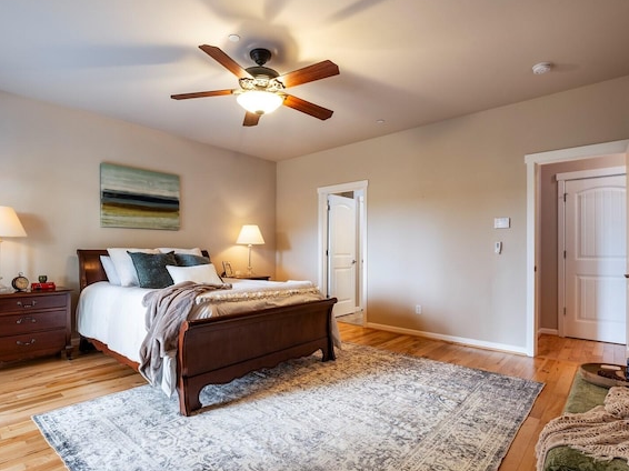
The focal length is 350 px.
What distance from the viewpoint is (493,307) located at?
13.4 ft

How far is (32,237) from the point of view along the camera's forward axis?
3636mm

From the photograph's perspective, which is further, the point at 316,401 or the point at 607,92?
the point at 607,92

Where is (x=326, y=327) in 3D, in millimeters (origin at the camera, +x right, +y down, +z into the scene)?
(111, 929, 3550)

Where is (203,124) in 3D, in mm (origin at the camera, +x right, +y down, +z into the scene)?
(-1408, -1398, 4441)

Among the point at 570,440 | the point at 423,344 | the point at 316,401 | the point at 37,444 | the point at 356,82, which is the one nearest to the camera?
the point at 570,440

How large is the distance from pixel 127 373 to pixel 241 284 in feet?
4.31

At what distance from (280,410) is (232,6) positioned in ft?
8.92

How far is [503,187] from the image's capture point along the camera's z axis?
13.3ft

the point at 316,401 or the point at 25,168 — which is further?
the point at 25,168

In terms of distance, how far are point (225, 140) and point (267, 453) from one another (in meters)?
4.22

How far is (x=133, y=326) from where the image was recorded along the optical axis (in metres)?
2.81

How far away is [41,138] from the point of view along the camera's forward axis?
3721 mm

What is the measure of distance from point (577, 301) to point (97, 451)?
540 centimetres

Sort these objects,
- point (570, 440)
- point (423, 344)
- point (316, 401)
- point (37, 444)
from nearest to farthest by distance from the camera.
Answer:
1. point (570, 440)
2. point (37, 444)
3. point (316, 401)
4. point (423, 344)

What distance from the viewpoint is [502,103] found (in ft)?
13.0

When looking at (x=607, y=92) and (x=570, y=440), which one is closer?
(x=570, y=440)

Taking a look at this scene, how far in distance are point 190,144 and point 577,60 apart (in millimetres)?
4457

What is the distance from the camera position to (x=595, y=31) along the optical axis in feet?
8.71

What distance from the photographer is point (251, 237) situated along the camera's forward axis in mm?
5365

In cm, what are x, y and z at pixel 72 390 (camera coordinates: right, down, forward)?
(-194, 125, 273)

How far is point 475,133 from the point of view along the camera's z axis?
13.9 feet

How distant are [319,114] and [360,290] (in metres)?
4.23
